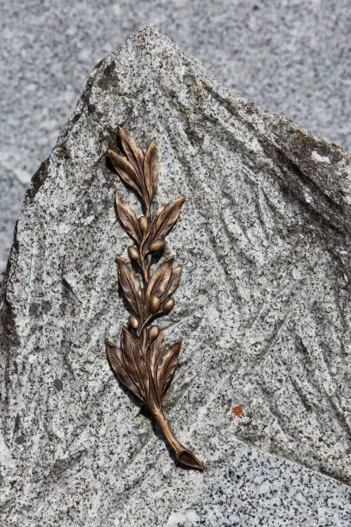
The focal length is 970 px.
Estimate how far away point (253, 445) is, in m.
0.830
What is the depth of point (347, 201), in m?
0.843
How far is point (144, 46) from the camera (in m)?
0.859
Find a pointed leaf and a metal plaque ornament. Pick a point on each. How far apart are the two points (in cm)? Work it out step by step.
Pointed leaf: at (134, 362), depth ~ 82.6 cm
Metal plaque ornament: at (150, 294), depth ~ 83.3 cm
Offset across the image ~ 5.9 cm
Depth offset = 83.3 - 82.6 = 0.7 cm
Distance = sqrt(offset across the image**2 + depth offset**2) = sqrt(5.9**2 + 0.7**2) = 5.9 cm
